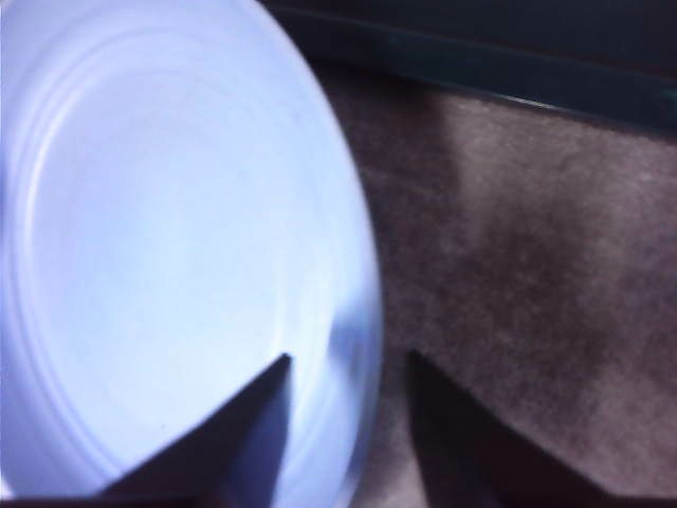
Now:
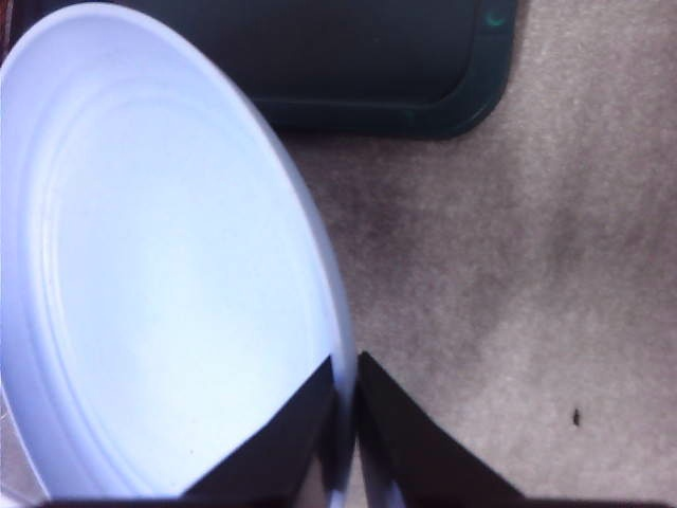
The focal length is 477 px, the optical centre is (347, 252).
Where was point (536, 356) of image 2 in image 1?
out of view
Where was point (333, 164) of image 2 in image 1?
[482, 155]
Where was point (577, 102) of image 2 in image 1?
out of view
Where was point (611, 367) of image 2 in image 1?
out of view
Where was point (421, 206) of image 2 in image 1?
[641, 262]
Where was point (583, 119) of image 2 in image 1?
out of view
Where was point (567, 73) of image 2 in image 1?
out of view
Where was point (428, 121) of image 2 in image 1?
out of view
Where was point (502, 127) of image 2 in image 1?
out of view
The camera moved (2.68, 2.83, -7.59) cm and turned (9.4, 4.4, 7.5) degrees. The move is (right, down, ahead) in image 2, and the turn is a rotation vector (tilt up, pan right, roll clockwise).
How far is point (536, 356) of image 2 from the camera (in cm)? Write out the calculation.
In image 1: out of view, so can't triangulate
Estimated depth ≈ 16.4 cm
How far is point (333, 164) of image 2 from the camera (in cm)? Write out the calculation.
In image 1: (482, 155)
Lens distortion: small
Without the rotation = (482, 155) rotated by (-9.4, -4.4, -7.5) degrees = (433, 222)
Disparity in x = 433 − 333 = 100 px
Pixels from centre = 433 − 347 = 86 px
Depth = (focal length × move right − pixels from centre × move ahead) / disparity = (477 × 2.68 − 86 × (-7.59)) / 100 = (1278.36 − (-652.74)) / 100 = 1931.1 / 100 = 19.3 cm
